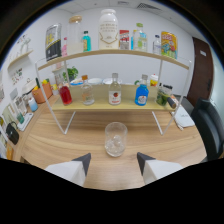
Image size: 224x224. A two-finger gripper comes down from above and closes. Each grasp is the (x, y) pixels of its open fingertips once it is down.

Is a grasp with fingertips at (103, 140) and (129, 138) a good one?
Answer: Yes

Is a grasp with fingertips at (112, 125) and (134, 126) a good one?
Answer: No

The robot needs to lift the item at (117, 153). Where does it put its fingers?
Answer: [[102, 135], [130, 136]]

